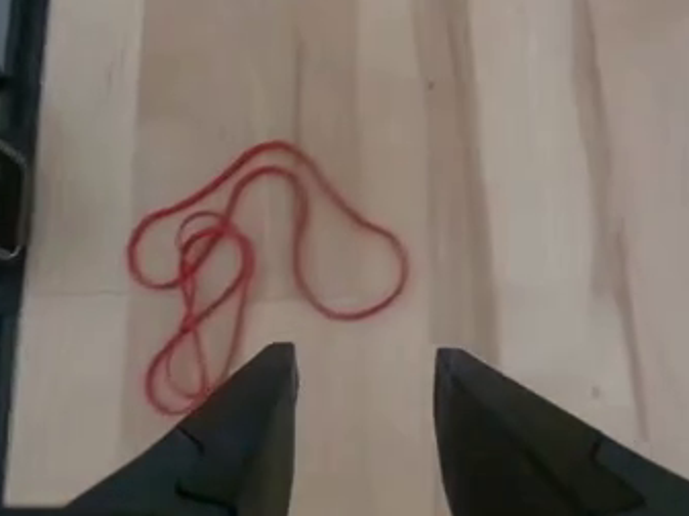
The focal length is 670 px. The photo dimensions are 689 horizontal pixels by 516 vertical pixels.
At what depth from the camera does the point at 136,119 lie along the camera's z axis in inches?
10.79

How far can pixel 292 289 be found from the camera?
25.2cm

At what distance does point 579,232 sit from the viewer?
0.818ft

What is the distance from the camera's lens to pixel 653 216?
0.249 metres

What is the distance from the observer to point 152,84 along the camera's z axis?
0.910 feet

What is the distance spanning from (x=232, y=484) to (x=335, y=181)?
20.6 cm

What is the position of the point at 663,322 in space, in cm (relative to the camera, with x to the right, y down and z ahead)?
(11.2, 2.3, 23.9)

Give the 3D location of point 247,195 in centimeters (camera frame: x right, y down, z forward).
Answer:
(-3.9, -2.5, 26.2)

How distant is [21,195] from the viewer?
0.256 m

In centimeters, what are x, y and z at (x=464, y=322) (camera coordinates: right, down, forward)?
(4.3, 2.3, 24.4)

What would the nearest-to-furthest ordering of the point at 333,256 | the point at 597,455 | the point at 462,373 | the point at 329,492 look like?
the point at 597,455 → the point at 462,373 → the point at 329,492 → the point at 333,256

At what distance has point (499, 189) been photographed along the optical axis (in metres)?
0.255

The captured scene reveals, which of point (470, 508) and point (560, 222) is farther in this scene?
point (560, 222)

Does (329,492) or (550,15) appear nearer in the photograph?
(329,492)

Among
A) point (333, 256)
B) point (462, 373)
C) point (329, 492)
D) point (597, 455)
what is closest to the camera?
point (597, 455)

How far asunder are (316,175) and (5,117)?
140mm

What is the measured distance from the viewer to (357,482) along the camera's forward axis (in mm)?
233

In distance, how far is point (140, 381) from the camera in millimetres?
247

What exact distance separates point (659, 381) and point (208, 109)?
19.9cm

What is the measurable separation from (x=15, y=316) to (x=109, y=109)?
0.094 meters

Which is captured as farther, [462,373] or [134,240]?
[134,240]

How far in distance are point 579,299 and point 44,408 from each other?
8.00 inches

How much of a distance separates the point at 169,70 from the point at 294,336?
0.126 meters
